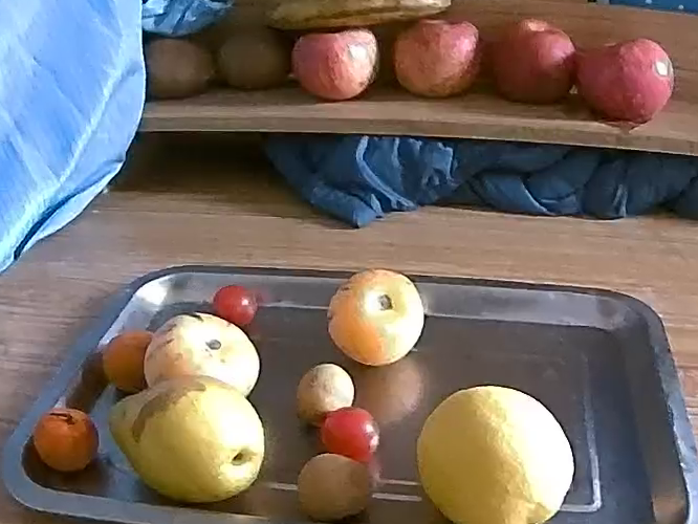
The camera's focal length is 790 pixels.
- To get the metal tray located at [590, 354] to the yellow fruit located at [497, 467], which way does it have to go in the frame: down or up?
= down
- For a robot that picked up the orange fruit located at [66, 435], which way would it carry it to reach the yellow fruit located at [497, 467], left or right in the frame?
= right
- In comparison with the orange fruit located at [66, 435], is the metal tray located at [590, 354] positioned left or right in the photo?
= right
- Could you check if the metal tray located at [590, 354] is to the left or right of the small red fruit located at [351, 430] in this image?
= right
